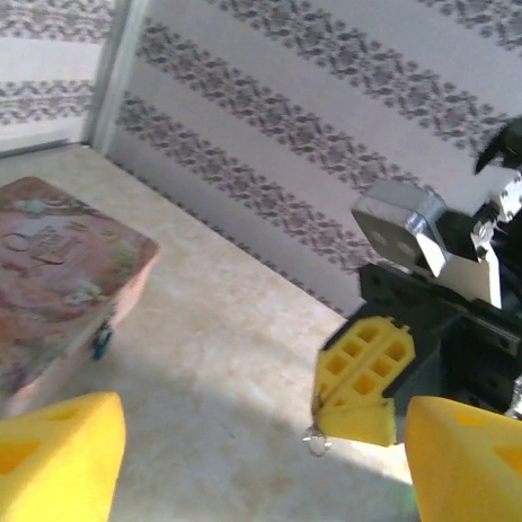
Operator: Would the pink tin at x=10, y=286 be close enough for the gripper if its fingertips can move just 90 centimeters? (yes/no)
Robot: yes
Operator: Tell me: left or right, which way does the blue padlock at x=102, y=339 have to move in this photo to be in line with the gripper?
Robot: right
